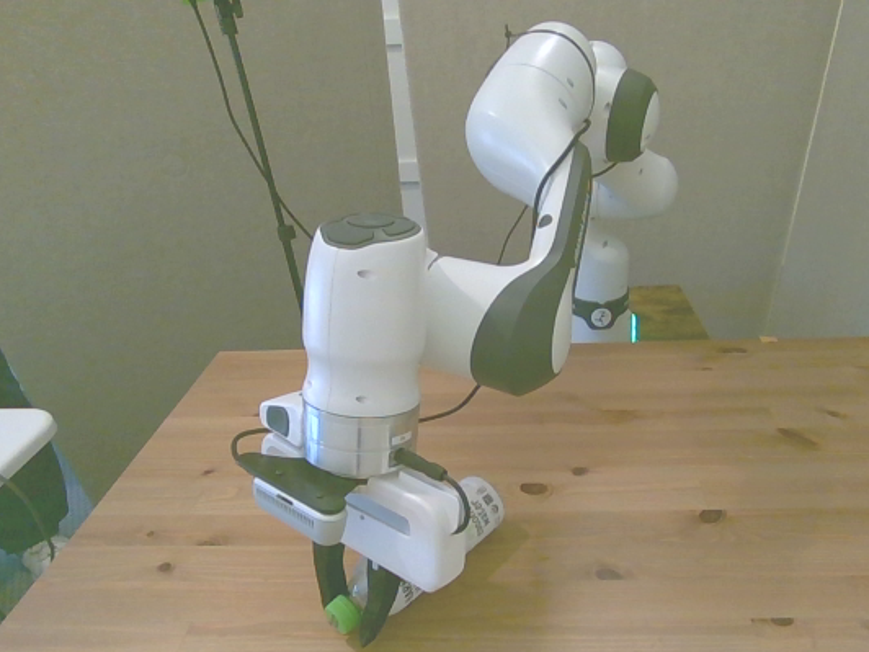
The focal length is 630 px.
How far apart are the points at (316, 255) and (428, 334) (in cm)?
10.7
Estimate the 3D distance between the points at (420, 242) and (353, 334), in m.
0.077
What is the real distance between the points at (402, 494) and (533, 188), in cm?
30.6
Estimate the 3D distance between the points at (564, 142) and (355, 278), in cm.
26.3
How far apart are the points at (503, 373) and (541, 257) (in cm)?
10.3
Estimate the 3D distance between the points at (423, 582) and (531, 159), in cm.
37.0
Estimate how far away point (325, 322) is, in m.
0.421
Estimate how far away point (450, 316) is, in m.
0.481
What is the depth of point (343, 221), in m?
0.428
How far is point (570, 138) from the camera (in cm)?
57.2
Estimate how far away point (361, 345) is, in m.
0.422
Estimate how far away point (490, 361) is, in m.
0.478
